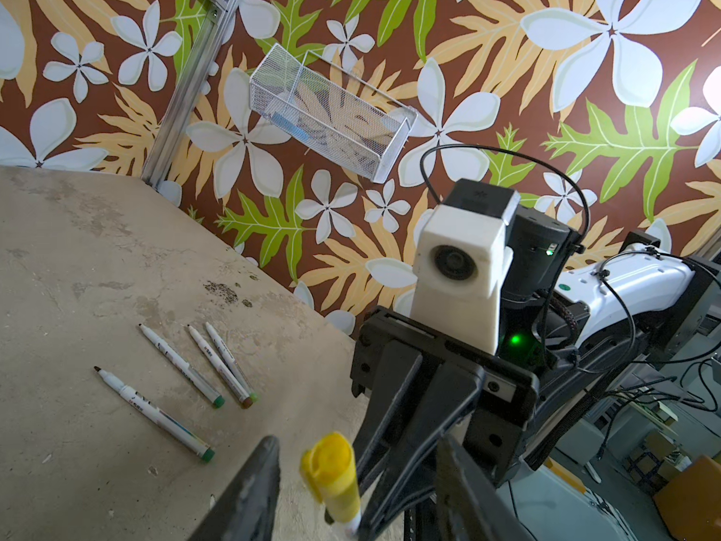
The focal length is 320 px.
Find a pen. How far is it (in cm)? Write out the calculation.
Position in the image: (150, 410)
Endpoints: (94, 367), (211, 457)
Size in the image = √((211 - 94)² + (457 - 367)²) = 148 px
Actual size ≈ 13.5 cm
Distance from the camera = focal length · actual size / size in the image = 320 · 13.5 / 148 = 29.2 cm
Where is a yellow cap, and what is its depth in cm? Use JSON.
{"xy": [326, 469], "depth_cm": 8.3}
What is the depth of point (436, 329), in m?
0.191
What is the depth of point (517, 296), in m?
0.227
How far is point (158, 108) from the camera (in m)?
0.684
